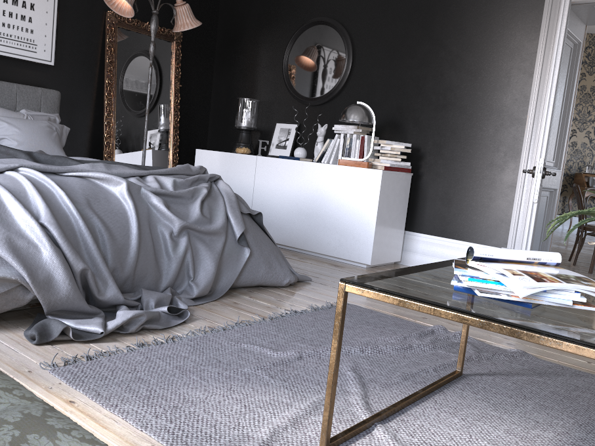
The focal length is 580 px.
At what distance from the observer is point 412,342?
10.2ft

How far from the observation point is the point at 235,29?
275 inches

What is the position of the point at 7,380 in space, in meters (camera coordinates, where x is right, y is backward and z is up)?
(-0.56, -1.12, -0.30)

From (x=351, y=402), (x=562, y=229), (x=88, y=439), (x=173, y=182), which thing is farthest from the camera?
(x=562, y=229)

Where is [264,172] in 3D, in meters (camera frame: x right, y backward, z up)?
(-0.33, -5.87, 0.51)

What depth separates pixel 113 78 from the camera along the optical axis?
604cm

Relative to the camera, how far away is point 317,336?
302 cm

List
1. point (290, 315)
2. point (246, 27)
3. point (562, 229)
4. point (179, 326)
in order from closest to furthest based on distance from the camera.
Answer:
point (179, 326), point (290, 315), point (246, 27), point (562, 229)

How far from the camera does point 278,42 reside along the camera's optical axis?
21.6 feet

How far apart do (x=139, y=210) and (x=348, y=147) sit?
2705mm

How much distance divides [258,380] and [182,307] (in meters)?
1.00

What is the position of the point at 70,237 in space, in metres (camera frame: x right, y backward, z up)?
(-1.13, -2.89, -0.07)

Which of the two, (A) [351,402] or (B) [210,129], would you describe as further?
(B) [210,129]

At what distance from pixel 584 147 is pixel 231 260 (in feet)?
33.2

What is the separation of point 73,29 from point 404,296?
5227mm

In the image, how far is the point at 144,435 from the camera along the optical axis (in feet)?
5.99

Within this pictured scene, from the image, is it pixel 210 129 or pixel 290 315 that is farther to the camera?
pixel 210 129

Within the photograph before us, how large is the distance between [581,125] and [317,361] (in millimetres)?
10821

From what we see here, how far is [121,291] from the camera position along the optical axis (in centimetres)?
316

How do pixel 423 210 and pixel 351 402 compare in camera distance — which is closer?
pixel 351 402

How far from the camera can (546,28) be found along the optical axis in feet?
15.7

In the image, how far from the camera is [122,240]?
3145mm

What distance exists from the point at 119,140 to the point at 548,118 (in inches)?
166
